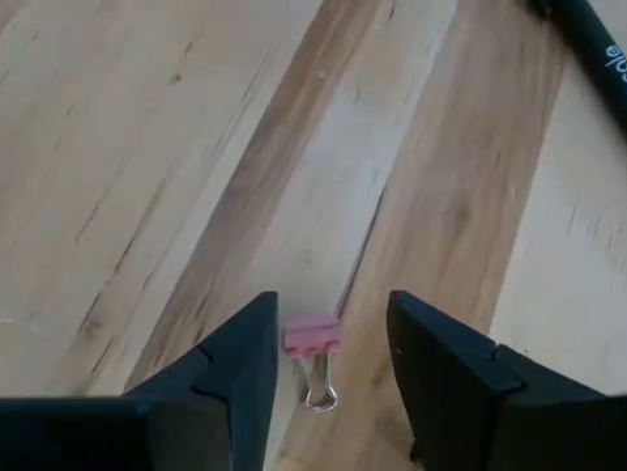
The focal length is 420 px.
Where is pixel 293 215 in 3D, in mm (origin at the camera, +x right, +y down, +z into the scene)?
(-6, -6, 128)

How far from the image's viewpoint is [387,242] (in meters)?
0.129

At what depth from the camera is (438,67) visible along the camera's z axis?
146 millimetres

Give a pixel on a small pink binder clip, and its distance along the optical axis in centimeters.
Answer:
(311, 336), 11.8 centimeters

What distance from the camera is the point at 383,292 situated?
125 millimetres

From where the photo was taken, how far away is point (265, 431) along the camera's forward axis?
87mm

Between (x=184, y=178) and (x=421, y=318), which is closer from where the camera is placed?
(x=421, y=318)

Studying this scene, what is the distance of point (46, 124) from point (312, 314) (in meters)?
0.099

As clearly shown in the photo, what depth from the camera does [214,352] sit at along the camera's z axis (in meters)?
0.070

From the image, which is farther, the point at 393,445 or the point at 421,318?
the point at 393,445

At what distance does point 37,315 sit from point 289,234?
0.073 meters

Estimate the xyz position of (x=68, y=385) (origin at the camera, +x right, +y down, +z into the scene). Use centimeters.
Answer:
(-6.5, 4.0, 10.9)

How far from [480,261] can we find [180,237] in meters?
0.090

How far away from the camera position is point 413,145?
0.138 m

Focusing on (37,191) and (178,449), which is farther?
(37,191)

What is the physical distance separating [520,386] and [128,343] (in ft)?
0.314

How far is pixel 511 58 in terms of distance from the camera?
15.0 centimetres

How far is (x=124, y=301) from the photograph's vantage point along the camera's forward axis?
0.381 feet
